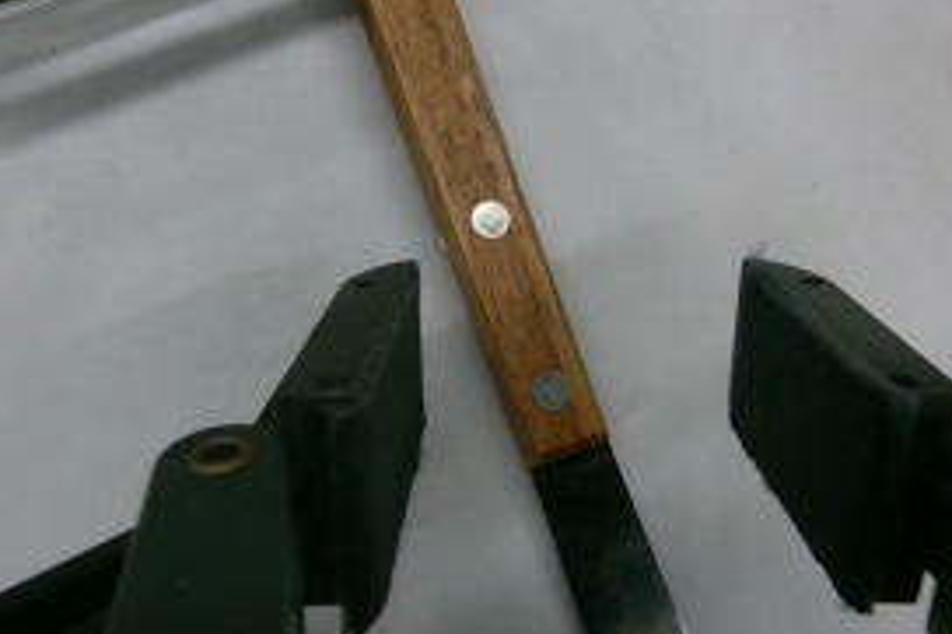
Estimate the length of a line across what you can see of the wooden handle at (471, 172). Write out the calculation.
True size: about 1.4 cm
Opposite edges: (423, 190), (509, 159)
Apparent size = sqrt((509 - 423)^2 + (190 - 159)^2) = 91 px
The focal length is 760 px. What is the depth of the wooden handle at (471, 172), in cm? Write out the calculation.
Depth = focal length * true size / apparent size = 760 * 1.4 / 91 = 11.7 cm
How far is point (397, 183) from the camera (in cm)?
12.9
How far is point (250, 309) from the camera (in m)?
0.120
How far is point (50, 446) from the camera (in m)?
0.111
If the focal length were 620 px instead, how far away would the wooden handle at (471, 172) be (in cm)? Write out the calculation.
Depth = focal length * true size / apparent size = 620 * 1.4 / 91 = 9.5 cm
